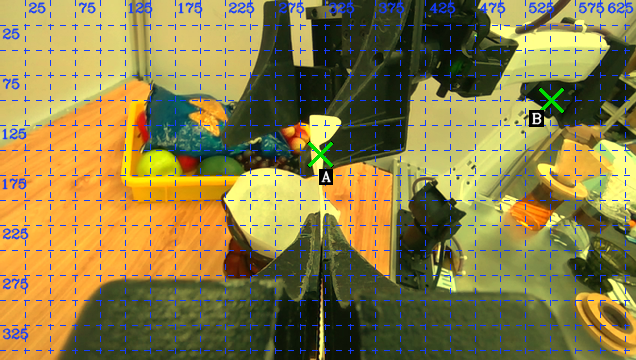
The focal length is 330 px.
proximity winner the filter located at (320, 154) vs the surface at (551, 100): the filter located at (320, 154)
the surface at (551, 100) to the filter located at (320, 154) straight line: 44 cm
